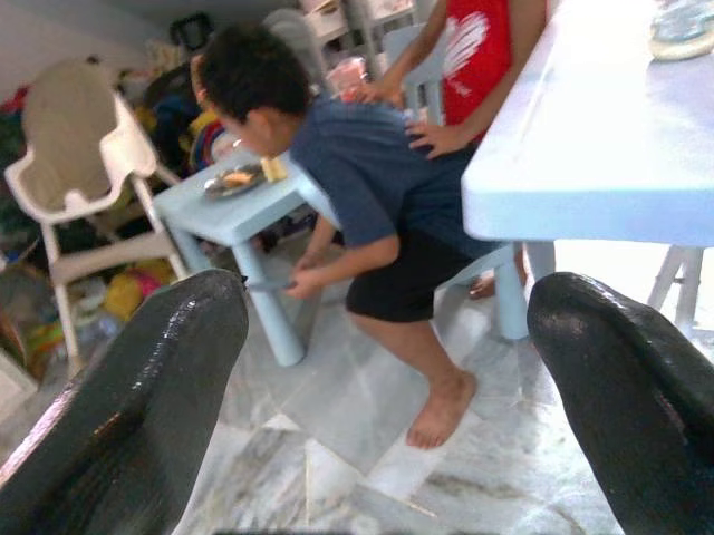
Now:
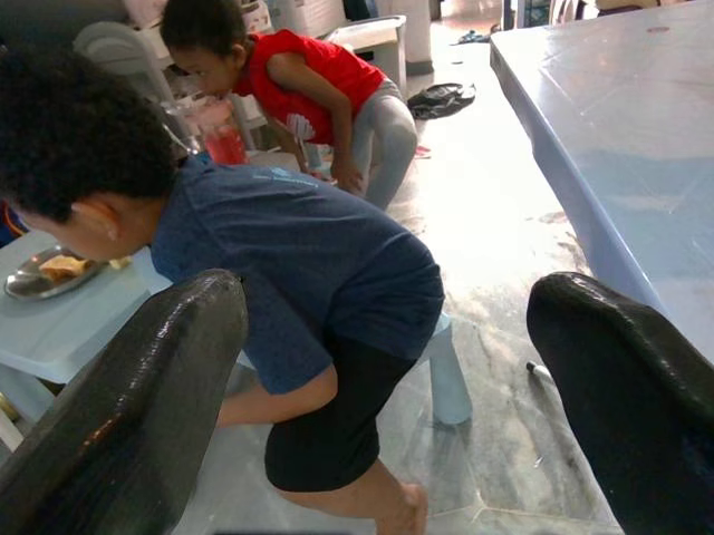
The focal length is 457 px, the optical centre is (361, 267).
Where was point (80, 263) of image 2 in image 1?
[248, 178]
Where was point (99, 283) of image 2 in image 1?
[258, 190]
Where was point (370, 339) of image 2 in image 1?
[430, 231]
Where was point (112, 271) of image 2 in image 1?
[267, 183]
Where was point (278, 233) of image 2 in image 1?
[368, 143]
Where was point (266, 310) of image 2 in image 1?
[352, 188]
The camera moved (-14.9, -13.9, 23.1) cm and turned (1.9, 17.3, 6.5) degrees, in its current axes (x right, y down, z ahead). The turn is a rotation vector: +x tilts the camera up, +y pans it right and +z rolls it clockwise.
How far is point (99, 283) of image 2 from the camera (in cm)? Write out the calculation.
In image 1: (258, 190)
Lens distortion: small
With the camera's turn undone = (258, 190) rotated by (-1.9, -17.3, -6.5) degrees = (90, 219)
Parallax in y = 219 - 283 = -64 px
Pixels from centre = 219 - 267 = -48 px
Depth = (focal length * move down - pixels from centre * move ahead) / parallax = (457 * (-13.9) - (-48) * 23.1) / (-64) = (-6352.3 - (-1108.8)) / (-64) = -5243.5 / (-64) = 81.9 cm
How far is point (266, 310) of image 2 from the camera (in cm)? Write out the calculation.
In image 1: (352, 188)
Lens distortion: small
With the camera's turn undone = (352, 188) rotated by (-1.9, -17.3, -6.5) degrees = (201, 209)
Parallax in y = 209 - 310 = -101 px
Pixels from centre = 209 - 267 = -58 px
Depth = (focal length * move down - pixels from centre * move ahead) / parallax = (457 * (-13.9) - (-58) * 23.1) / (-101) = (-6352.3 - (-1339.8)) / (-101) = -5012.5 / (-101) = 49.6 cm
